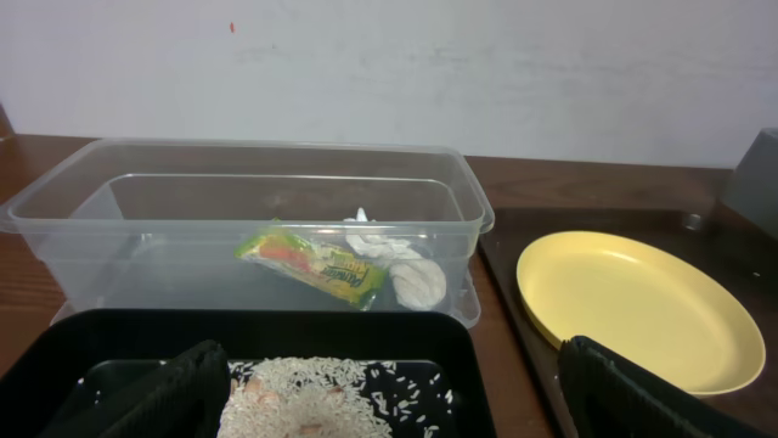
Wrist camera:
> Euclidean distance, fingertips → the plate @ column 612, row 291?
The separation between the fingertips and the plate @ column 612, row 291 measures 0.333 m.
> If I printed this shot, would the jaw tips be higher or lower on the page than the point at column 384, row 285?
In the shot, the jaw tips appear lower than the point at column 384, row 285.
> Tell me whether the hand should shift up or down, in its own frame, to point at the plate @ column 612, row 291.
For pointing at the plate @ column 612, row 291, the required vertical shift in the gripper frame is down.
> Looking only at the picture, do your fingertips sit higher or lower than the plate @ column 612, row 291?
The fingertips are lower in the picture.
